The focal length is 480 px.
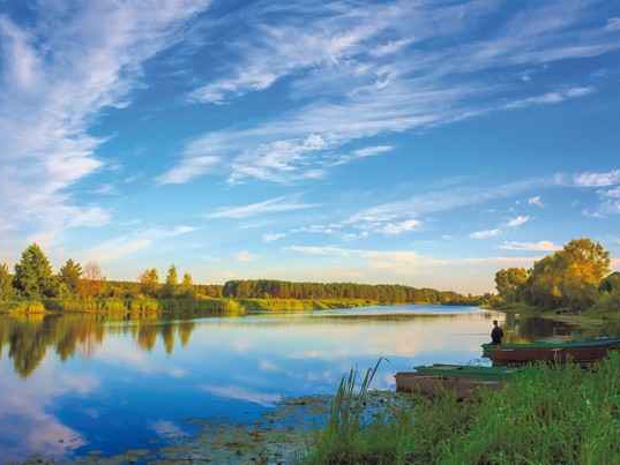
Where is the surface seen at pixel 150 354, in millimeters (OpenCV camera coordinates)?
(-10312, 7948, 31739)

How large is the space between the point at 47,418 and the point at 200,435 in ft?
20.2

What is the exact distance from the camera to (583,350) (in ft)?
64.7

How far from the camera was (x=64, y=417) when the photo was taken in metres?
16.3

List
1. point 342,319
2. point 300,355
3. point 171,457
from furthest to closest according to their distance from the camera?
point 342,319 → point 300,355 → point 171,457

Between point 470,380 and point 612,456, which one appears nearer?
point 612,456

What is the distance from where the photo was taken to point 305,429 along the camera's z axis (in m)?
13.4

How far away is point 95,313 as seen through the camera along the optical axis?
7800cm

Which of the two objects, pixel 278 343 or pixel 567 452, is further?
pixel 278 343

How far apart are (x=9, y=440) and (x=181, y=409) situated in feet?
17.3

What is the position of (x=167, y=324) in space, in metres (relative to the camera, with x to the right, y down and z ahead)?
(-16.63, 10.86, 57.37)

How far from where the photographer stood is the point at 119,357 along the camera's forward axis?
99.7ft

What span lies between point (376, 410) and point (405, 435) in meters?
7.97

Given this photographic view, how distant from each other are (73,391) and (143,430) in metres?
8.13

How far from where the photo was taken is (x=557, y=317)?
6723 centimetres

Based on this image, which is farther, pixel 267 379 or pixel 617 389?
pixel 267 379

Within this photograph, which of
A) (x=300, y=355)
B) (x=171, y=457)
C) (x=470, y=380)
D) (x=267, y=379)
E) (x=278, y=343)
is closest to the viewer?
(x=171, y=457)

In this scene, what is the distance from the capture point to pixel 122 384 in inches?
874

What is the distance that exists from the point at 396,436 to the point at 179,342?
3426 centimetres

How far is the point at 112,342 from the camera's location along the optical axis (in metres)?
37.7

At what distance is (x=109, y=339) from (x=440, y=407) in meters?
36.1

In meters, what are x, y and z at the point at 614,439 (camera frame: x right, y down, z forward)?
(3.55, 2.41, 5.52)

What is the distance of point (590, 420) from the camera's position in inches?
236
